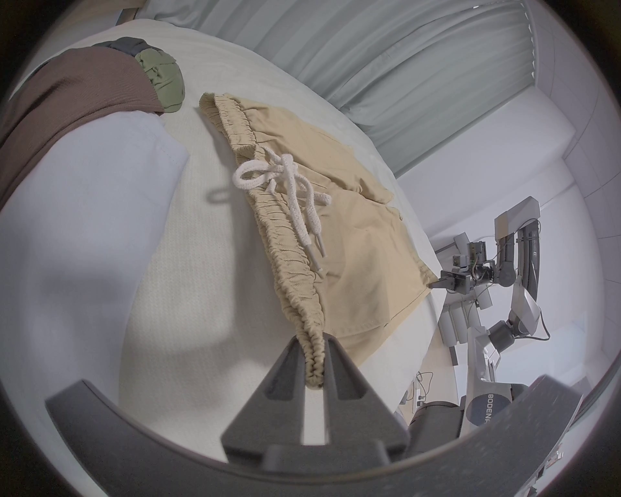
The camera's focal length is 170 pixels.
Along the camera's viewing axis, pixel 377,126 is 1.251 m out.
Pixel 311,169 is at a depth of 0.223 m.
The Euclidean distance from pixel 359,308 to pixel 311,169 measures 0.191 m.
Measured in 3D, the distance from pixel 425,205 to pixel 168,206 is 2.454 m.
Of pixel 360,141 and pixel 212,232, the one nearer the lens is pixel 212,232.
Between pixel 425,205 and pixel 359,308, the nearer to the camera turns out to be pixel 359,308.
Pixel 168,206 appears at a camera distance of 0.097 m.
